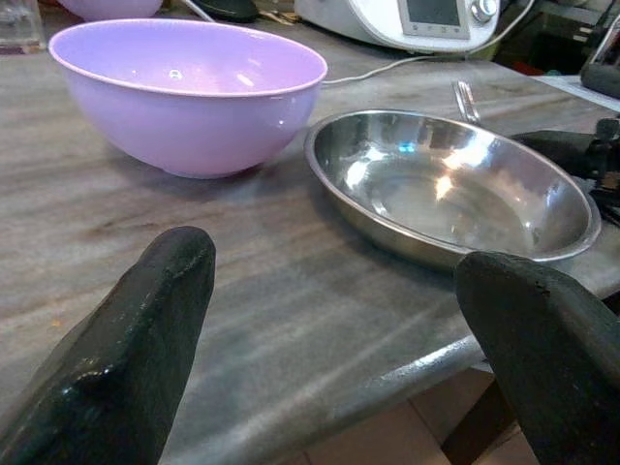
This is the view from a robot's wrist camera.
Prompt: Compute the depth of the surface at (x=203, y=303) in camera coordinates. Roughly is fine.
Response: 9 cm

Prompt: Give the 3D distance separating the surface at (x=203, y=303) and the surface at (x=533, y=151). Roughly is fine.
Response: 24 cm

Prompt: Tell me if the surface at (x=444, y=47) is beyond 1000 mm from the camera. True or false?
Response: false

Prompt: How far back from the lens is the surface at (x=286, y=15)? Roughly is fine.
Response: 64 cm

